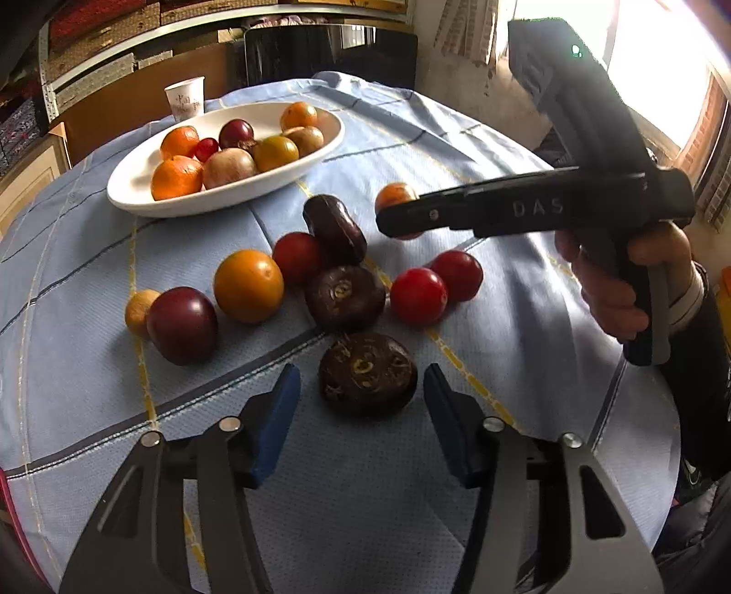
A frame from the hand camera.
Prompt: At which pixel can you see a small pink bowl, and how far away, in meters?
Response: not in frame

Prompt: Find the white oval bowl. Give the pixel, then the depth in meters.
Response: (137, 183), 0.21 meters

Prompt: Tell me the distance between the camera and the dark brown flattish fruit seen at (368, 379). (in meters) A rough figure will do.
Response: 0.11 meters

